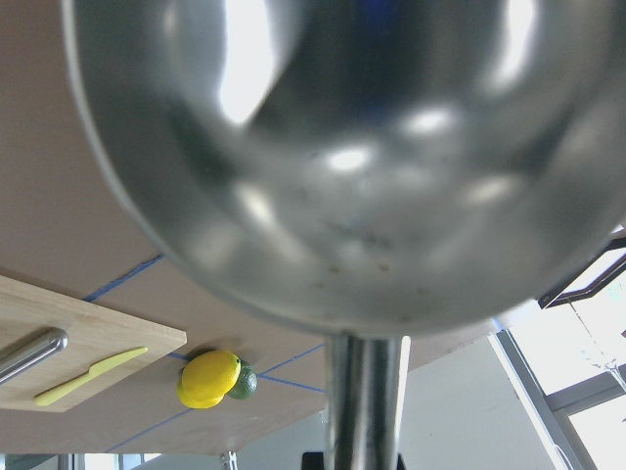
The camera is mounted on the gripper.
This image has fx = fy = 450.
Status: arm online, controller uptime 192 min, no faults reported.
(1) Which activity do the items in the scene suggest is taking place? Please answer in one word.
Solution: Cooking
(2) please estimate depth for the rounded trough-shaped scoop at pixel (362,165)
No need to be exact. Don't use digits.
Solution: Five inches
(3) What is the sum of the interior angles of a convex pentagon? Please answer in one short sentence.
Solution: The interior angles of a convex pentagon sum to 540 degrees.
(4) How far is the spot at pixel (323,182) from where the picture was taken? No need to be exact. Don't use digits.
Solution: Five inches
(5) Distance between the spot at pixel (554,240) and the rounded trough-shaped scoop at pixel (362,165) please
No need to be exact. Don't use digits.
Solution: Two inches
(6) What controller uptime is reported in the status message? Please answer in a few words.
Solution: 192 min
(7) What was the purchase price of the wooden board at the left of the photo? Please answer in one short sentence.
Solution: The price of the wooden board cannot be determined from the photo.
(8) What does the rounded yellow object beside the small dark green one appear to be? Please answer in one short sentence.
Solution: It appears to be a lemon.
